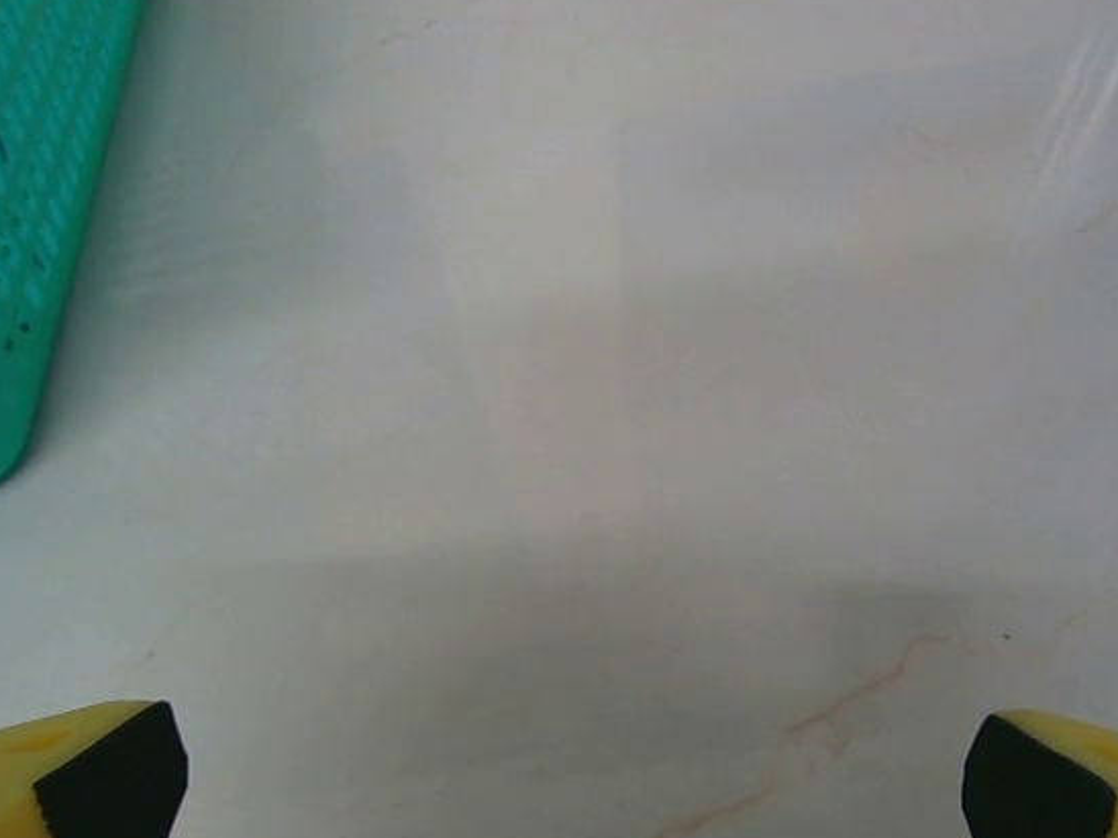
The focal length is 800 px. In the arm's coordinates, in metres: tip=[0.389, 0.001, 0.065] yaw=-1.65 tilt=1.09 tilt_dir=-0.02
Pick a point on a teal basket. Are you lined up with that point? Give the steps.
Teal basket: at (19, 51)
Going straight down, the gripper lands at: (603, 833)
Error right in the picture ≈ -0.143 m
Error up in the picture ≈ 0.177 m
Picture right, in the arm's axes = (cos(yaw), sin(yaw)) = (cos(-1.65), sin(-1.65)) = (-0.079, -0.997)
Picture up, in the arm's axes = (-sin(yaw), cos(yaw)) = (0.997, -0.079)
Move = error right × picture right + error up × picture up = -0.143 × (-0.079, -0.997) + 0.177 × (0.997, -0.079) = (0.188, 0.129) m
Target = tip + move = (0.389, 0.001) + (0.188, 0.129) = (0.577, 0.130) m
Length of the move = √(0.188² + 0.129²) = 0.228 m
Lined up (within 0.02 m)? 0.228 ≥ 0.02, so no
